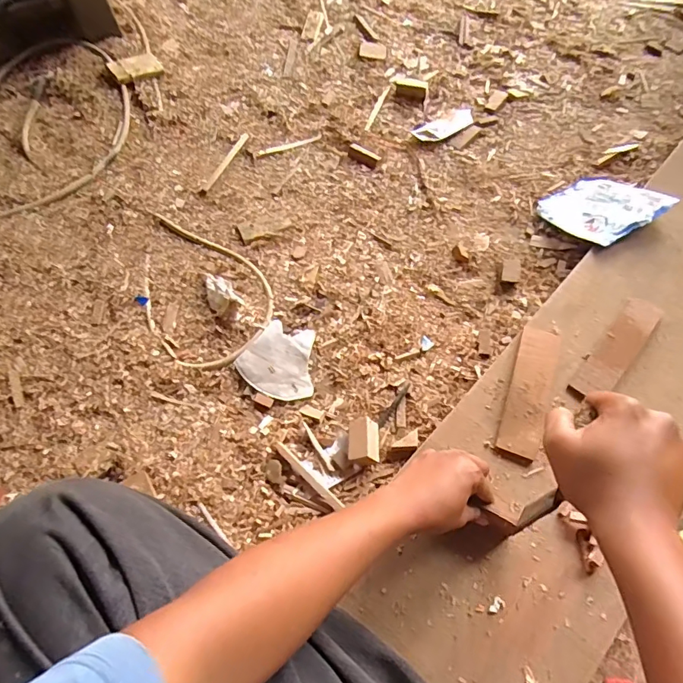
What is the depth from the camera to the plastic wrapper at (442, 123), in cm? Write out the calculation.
Opposite edges: (416, 139), (471, 111)
Physical span parallel to the image plane: about 12.4 cm
Span in pixels = sqrt((471 - 416)^2 + (139 - 111)^2) = 62 px
Focal length: about 470 px
Depth = focal length * physical span / span in pixels = 470 * 12.4 / 62 = 94.0 cm
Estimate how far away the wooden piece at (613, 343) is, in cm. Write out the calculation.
Opposite edges: (647, 302), (577, 396)
Physical span parallel to the image plane: about 16.2 cm
Span in pixels = sqrt((647 - 577)^2 + (396 - 302)^2) = 117 px
Depth = focal length * physical span / span in pixels = 470 * 16.2 / 117 = 65.1 cm
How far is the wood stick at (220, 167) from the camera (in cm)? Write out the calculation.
Opposite edges: (248, 134), (201, 194)
Physical span parallel to the image plane: about 14.3 cm
Span in pixels = sqrt((248 - 201)^2 + (194 - 134)^2) = 76 px
Depth = focal length * physical span / span in pixels = 470 * 14.3 / 76 = 88.4 cm
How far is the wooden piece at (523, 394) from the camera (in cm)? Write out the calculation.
Opposite edges: (546, 330), (514, 458)
Physical span parallel to the image plane: about 17.6 cm
Span in pixels = sqrt((546 - 514)^2 + (458 - 330)^2) = 132 px
Depth = focal length * physical span / span in pixels = 470 * 17.6 / 132 = 62.7 cm
